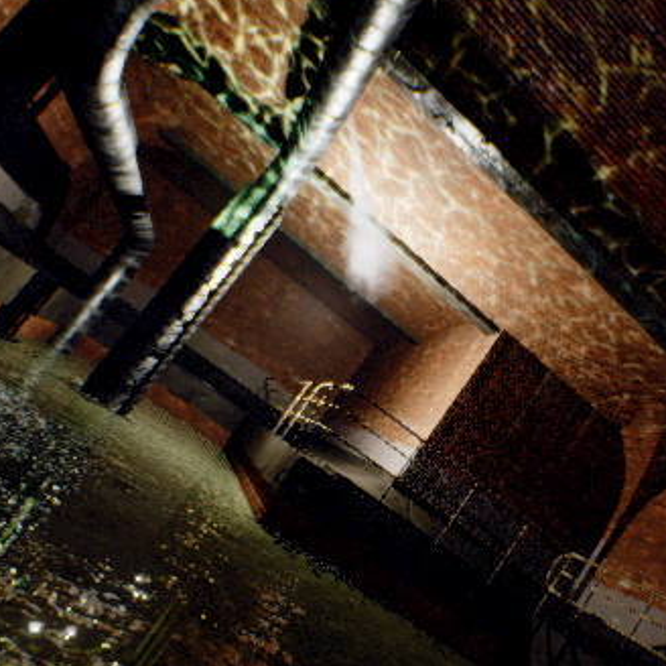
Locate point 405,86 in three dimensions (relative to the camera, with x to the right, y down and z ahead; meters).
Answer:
(0.93, -2.91, 8.25)

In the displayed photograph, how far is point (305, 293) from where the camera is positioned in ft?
74.1

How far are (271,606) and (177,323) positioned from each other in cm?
506

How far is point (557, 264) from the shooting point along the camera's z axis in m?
10.0

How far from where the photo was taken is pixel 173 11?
38.4ft

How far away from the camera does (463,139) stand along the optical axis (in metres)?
8.25

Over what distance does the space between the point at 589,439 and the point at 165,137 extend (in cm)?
1232

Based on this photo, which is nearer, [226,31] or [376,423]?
[226,31]

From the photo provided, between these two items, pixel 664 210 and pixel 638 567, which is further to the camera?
pixel 638 567

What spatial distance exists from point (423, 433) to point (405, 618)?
13.5ft

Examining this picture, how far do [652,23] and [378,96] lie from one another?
4.63 meters

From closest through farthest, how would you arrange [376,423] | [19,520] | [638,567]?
1. [19,520]
2. [638,567]
3. [376,423]

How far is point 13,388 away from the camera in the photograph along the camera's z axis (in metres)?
15.6

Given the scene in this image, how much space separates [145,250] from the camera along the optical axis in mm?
16187

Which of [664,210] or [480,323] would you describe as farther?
[480,323]

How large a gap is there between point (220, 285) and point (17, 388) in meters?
6.46

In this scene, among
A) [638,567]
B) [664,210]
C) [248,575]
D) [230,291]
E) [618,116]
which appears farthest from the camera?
[230,291]

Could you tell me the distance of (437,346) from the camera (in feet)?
53.8

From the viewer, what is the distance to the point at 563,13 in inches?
247

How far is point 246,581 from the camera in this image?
967 centimetres

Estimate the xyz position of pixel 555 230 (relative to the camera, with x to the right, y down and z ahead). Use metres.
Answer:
(2.95, -1.34, 8.45)

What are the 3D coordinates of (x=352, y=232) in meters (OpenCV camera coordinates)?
(0.55, -2.24, 15.57)

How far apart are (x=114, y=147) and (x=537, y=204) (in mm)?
5325
